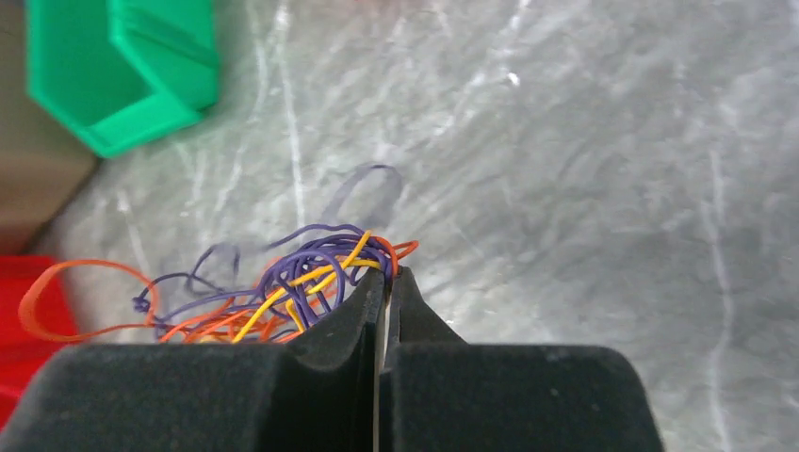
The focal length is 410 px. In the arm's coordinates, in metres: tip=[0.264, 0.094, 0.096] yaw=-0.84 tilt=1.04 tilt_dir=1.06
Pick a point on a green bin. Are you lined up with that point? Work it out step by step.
Green bin: pixel (84, 37)
Going straight down, the gripper lands at: (473, 270)
Gap right in the image ~ -0.314 m
Gap up in the image ~ 0.189 m
Image right, in the arm's axes = (cos(yaw), sin(yaw)) = (cos(-0.84), sin(-0.84)) = (0.667, -0.745)
Image up, in the arm's axes = (-sin(yaw), cos(yaw)) = (0.745, 0.667)
Move = gap right * image right + gap up * image up = -0.314 * (0.667, -0.745) + 0.189 * (0.745, 0.667) = (-0.069, 0.360) m
Target = tip + move = (0.264, 0.094) + (-0.069, 0.360) = (0.195, 0.454) m
Length of the move = sqrt((-0.069)**2 + 0.360**2) = 0.367 m
Lined up (within 0.02 m)? 0.367 >= 0.02, so no
